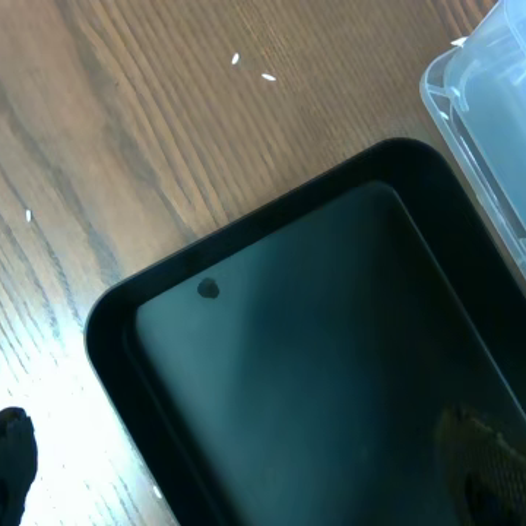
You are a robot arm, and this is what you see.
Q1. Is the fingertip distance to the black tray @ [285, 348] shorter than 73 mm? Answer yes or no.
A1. no

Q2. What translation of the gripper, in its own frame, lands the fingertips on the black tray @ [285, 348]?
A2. right: 28 mm, down: 79 mm, forward: 136 mm

